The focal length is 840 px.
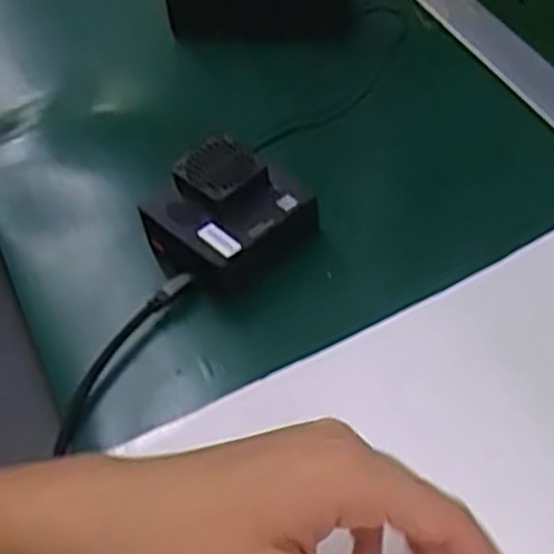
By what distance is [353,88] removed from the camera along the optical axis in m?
0.559

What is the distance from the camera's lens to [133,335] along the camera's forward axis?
0.457 m

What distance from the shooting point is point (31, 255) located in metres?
0.495

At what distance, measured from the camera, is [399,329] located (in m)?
0.450

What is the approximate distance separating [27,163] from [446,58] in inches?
11.19

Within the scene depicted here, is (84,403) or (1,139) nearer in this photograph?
(84,403)

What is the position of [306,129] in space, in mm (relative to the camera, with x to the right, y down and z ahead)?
(20, -93, 541)

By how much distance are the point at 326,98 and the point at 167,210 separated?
152 mm

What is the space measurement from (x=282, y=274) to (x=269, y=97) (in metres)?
0.150

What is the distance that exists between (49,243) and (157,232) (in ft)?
0.196

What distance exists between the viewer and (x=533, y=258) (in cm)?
46.5

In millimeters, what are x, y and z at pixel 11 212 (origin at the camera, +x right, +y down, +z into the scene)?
(-150, -36, 500)

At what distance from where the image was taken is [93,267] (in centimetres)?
50.8

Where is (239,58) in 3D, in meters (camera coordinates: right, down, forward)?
(-0.026, -0.159, 0.635)

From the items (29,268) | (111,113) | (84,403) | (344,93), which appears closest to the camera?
(84,403)

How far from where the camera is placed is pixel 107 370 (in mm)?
449

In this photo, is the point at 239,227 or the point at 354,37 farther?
the point at 354,37

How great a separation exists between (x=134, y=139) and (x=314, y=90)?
0.429ft

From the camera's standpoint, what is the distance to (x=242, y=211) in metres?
0.463

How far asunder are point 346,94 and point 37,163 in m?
0.209

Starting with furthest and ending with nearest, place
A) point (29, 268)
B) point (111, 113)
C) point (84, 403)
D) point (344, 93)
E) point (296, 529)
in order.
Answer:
point (111, 113) > point (344, 93) > point (29, 268) > point (84, 403) > point (296, 529)

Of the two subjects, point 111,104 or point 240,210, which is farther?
point 111,104

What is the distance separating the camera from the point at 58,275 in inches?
20.18
